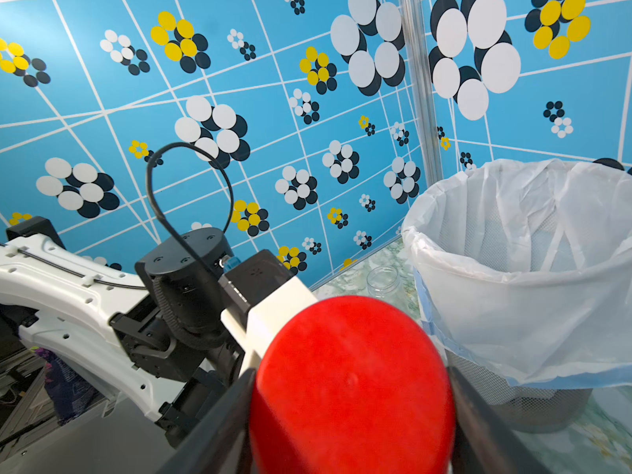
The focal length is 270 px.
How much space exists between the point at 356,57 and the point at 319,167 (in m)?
0.261

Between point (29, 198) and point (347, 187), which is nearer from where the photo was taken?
point (29, 198)

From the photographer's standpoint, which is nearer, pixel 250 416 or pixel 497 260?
pixel 250 416

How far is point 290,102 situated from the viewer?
0.619 metres

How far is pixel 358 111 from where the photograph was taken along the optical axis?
2.225ft

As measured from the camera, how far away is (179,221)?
2.046 feet

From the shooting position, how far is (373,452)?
69mm

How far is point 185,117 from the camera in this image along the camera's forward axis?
56.4cm

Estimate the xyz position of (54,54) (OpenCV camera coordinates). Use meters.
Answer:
(-0.429, -0.282, 0.481)

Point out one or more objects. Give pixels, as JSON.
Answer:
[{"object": "white bag", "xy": [523, 266]}, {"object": "empty clear lidless jar", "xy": [384, 279]}]

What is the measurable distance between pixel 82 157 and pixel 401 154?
0.731 meters

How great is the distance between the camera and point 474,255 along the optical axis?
409mm

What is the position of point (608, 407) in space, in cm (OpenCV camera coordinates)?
(38.3, 21.1, 31.1)

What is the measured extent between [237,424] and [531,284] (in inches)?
8.88

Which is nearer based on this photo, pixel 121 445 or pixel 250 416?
pixel 250 416

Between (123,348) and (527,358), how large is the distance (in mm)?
370

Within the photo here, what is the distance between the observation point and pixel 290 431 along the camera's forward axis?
7.4 cm

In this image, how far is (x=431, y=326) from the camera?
11.42 inches
